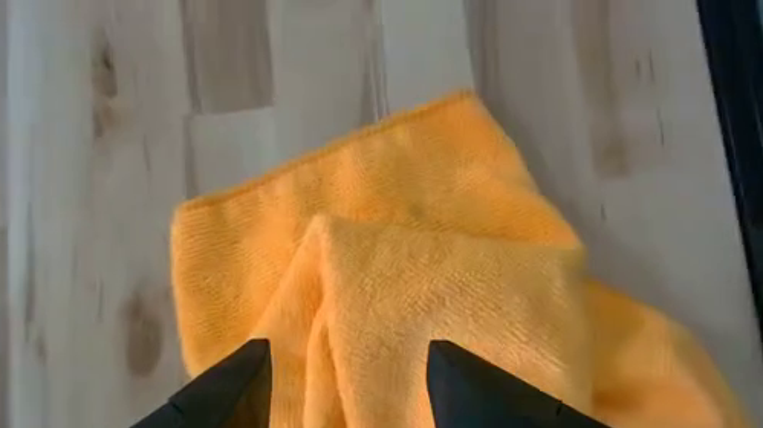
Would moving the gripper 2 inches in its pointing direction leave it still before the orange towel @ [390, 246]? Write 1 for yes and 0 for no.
1

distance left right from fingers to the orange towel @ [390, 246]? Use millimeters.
17 to the right

